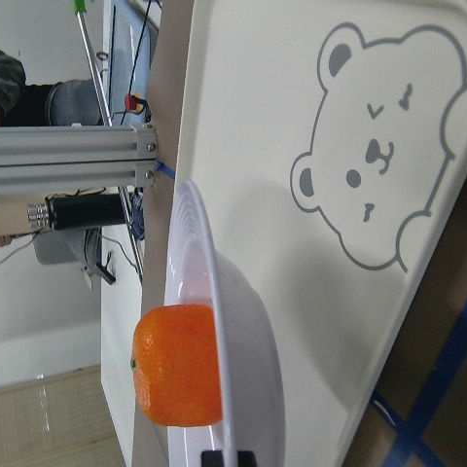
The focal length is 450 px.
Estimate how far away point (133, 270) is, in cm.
103.8
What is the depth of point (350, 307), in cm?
24.4
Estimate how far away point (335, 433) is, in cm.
26.7
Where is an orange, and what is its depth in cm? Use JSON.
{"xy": [175, 350], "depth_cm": 21.2}
